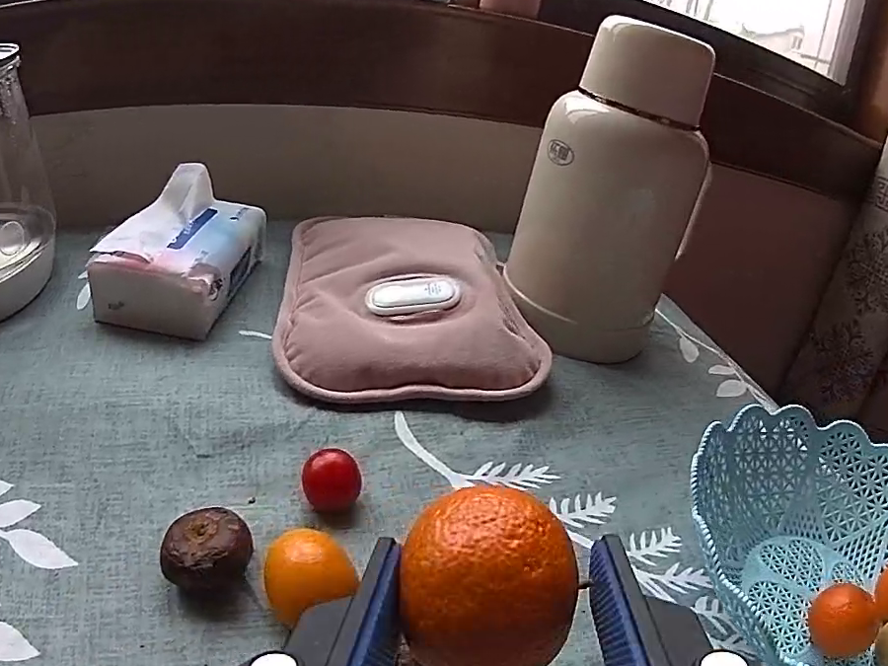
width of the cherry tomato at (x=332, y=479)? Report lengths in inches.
1.1
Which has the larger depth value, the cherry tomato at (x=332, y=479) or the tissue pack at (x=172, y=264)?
tissue pack
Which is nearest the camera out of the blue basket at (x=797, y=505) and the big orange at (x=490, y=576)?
big orange
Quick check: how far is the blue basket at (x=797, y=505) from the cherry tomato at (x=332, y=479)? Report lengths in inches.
10.7
